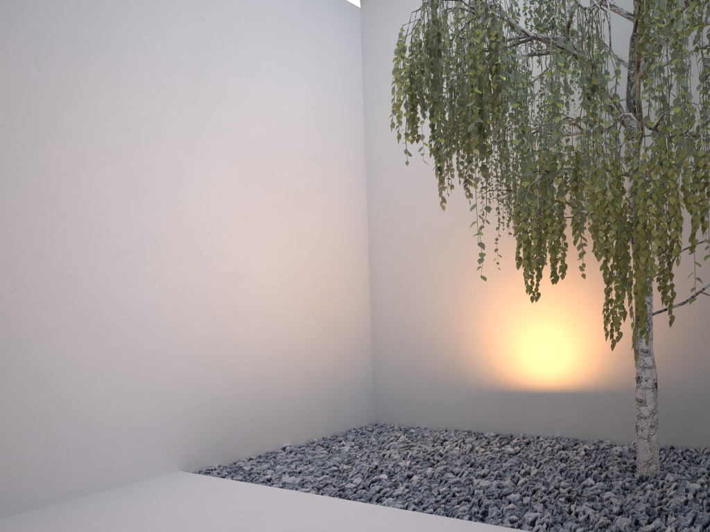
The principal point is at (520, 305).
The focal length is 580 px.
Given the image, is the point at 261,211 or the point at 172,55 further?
the point at 261,211

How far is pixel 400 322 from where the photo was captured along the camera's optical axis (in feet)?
14.3

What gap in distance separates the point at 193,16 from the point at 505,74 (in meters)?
2.34

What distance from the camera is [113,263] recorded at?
2983 mm

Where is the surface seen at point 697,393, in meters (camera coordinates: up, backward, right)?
(-0.49, -3.23, 1.00)

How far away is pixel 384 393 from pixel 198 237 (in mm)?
1735

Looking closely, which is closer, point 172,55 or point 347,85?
point 172,55

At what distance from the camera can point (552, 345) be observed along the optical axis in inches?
145

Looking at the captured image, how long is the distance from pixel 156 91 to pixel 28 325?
1389 mm

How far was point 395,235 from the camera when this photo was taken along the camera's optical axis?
4362 millimetres

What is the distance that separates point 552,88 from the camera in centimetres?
215

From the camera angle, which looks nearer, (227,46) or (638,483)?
(638,483)

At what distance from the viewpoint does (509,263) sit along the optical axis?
3849mm

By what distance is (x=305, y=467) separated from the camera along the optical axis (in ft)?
10.6

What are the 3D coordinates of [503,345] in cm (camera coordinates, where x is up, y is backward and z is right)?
(-27, -388, -10)

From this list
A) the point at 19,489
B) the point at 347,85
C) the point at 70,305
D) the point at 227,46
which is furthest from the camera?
the point at 347,85

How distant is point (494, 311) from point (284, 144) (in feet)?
5.92

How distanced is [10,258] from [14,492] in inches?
41.3

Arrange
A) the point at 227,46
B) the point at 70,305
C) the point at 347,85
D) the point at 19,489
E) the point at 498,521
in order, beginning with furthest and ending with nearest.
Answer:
the point at 347,85 > the point at 227,46 > the point at 70,305 > the point at 19,489 > the point at 498,521

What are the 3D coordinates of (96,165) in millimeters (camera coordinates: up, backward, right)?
(702, -2930, -2140)

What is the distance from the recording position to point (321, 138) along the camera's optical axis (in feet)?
13.6

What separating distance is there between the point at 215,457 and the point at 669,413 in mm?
2642

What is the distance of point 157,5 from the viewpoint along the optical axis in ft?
10.6
